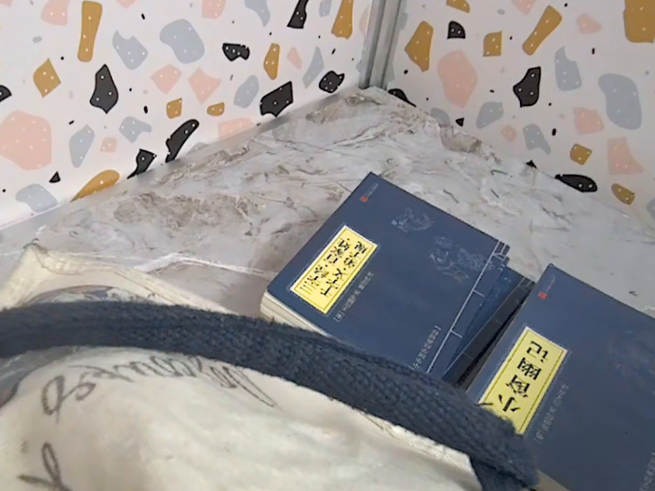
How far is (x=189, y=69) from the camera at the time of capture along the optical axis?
68.1 centimetres

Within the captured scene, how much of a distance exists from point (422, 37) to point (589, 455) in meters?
0.60

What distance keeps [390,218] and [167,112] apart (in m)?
0.30

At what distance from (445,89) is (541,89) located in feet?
0.40

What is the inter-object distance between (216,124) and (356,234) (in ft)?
1.05

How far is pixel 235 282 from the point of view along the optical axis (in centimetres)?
54.3

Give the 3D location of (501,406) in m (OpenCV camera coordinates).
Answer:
(0.103, 0.094, 0.397)

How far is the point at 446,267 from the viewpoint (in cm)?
50.2

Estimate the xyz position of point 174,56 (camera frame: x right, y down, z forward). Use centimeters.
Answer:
(-16.3, -18.1, 65.9)

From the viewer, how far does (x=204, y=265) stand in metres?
0.55

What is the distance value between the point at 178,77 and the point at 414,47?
34.5cm

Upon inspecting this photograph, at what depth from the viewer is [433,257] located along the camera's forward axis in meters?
0.51

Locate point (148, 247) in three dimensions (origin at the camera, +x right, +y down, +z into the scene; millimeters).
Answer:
(-167, 3, 559)

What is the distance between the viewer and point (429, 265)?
19.57 inches

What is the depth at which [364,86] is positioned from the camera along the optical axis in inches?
36.46

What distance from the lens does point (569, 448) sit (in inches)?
15.16

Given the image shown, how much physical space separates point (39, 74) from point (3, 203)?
0.12m

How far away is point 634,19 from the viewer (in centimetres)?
72.0
